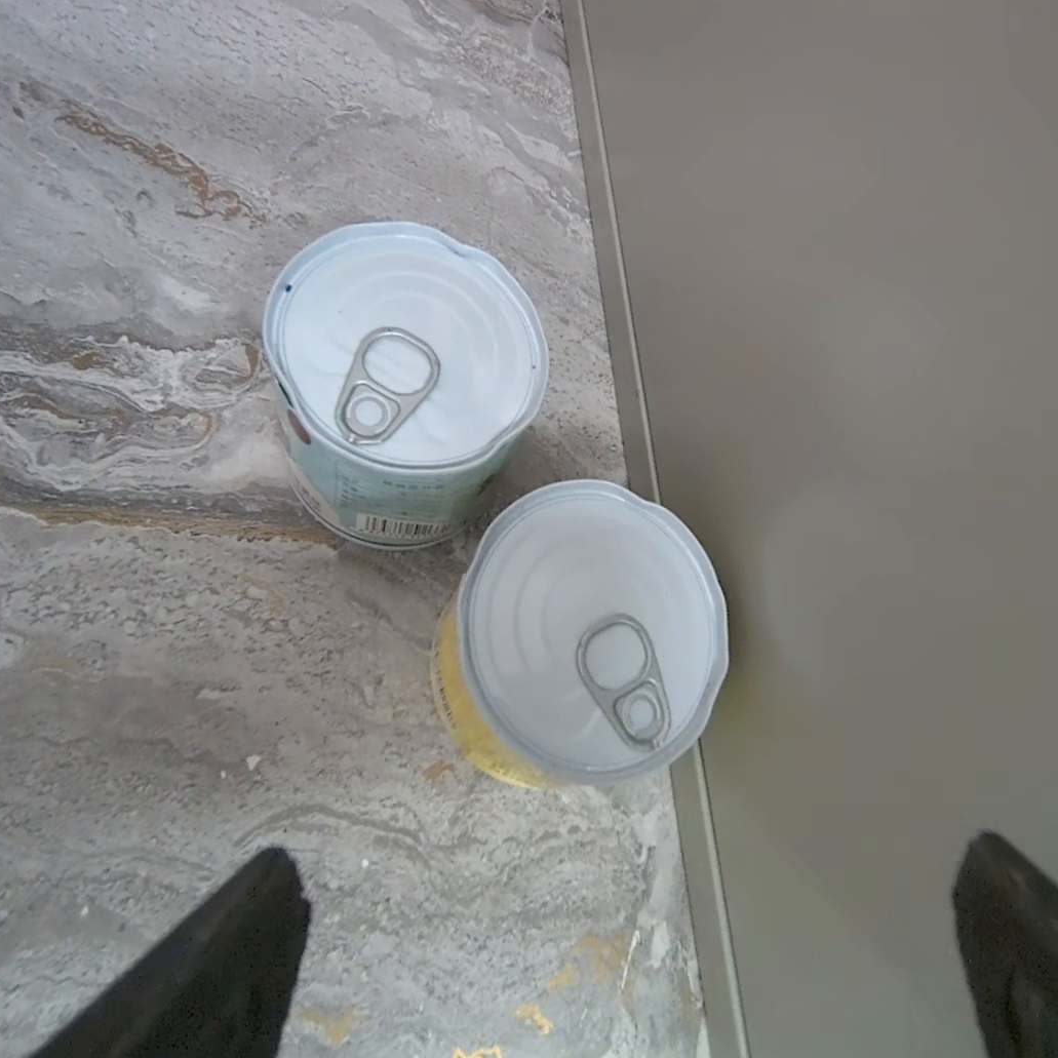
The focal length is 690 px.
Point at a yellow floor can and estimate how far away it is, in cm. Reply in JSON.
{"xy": [582, 635], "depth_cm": 18.1}
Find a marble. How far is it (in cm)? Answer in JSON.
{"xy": [35, 84], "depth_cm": 24.0}
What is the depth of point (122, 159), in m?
0.242
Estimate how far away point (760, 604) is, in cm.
19.9
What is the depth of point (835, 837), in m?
0.170
